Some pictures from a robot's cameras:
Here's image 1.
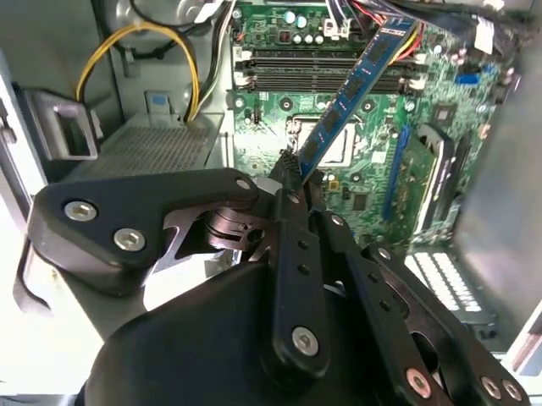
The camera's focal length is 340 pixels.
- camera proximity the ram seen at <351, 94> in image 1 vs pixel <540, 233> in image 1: the ram seen at <351, 94> in image 1
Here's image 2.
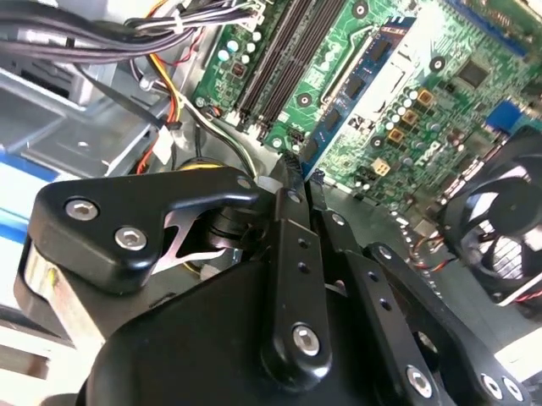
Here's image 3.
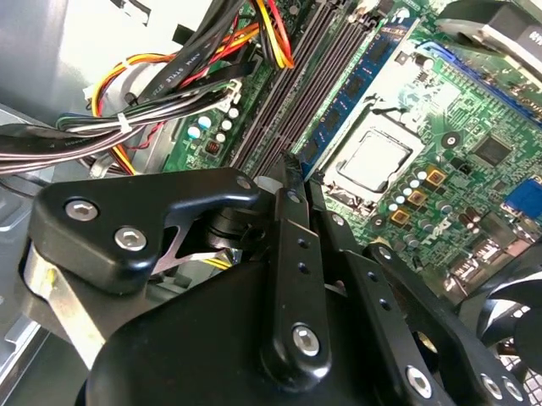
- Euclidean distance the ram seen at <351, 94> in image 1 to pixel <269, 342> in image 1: 12 cm
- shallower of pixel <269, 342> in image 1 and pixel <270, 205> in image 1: pixel <269, 342> in image 1
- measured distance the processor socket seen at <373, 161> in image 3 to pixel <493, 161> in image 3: 8 cm
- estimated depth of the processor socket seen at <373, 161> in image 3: 22 cm
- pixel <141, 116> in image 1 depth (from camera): 32 cm
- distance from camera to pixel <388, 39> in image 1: 15 cm
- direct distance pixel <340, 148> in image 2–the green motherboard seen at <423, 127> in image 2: 7 cm
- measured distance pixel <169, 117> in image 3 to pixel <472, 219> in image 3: 22 cm
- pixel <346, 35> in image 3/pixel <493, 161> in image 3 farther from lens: pixel <493, 161> in image 3
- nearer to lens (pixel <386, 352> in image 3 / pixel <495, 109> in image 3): pixel <386, 352> in image 3
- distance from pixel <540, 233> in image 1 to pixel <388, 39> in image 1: 22 cm
